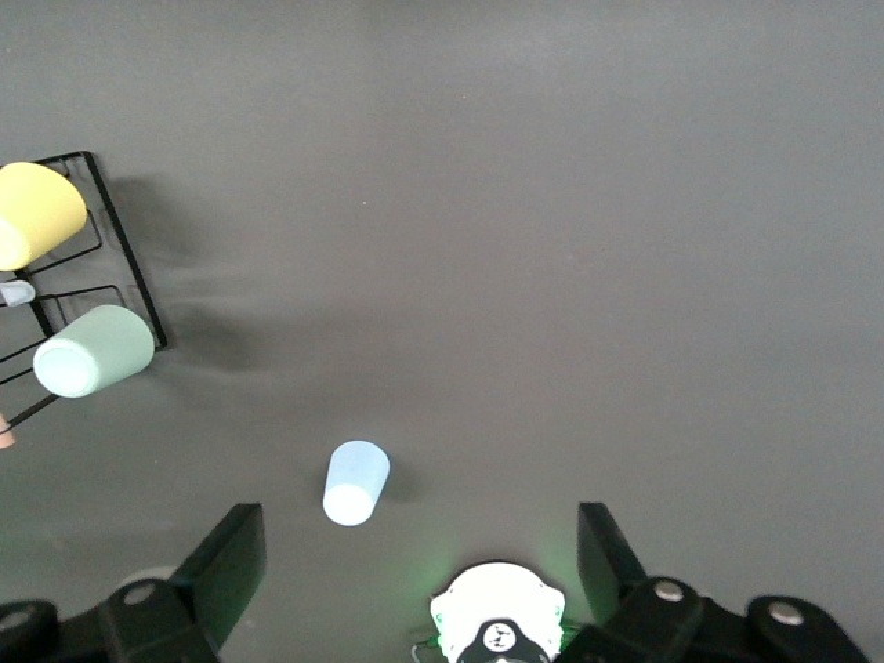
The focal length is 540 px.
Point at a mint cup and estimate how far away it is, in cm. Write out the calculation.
Pixel: (93, 350)
Opposite edges: (76, 320), (109, 385)
Span in the image = √((109 − 76)² + (385 − 320)²) = 73 px
Real span ≈ 7.0 cm
Depth = focal length × real span ÷ span in the image = 540 × 7.0 ÷ 73 = 51.8 cm
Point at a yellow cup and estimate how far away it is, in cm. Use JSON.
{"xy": [35, 214], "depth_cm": 45.8}
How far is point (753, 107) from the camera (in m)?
0.54
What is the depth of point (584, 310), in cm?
61.8
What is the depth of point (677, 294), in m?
0.61
